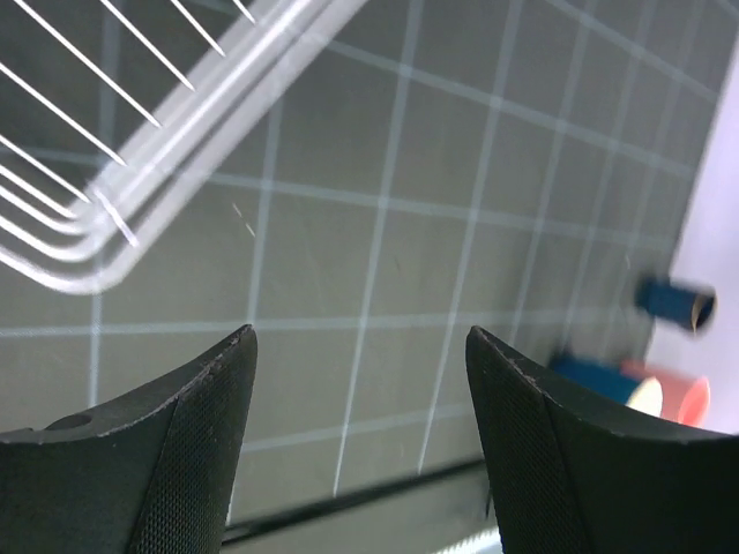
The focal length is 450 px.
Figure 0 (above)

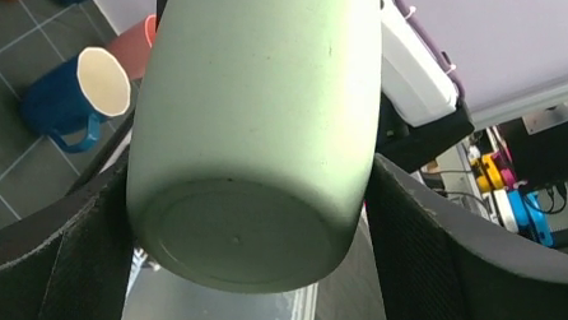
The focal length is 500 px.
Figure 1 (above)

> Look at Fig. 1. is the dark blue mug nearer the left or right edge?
left
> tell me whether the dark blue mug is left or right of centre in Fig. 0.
right
